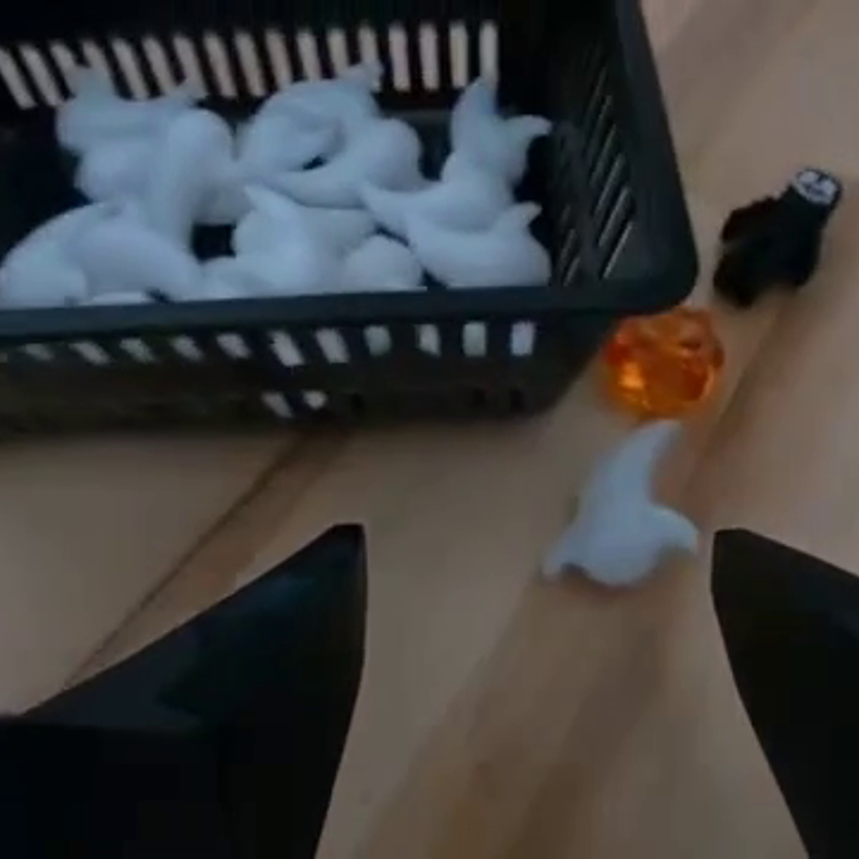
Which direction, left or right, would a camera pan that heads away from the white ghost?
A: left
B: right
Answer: A
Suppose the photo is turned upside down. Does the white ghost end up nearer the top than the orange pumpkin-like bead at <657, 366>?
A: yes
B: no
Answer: A
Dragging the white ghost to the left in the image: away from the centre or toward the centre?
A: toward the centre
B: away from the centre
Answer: A
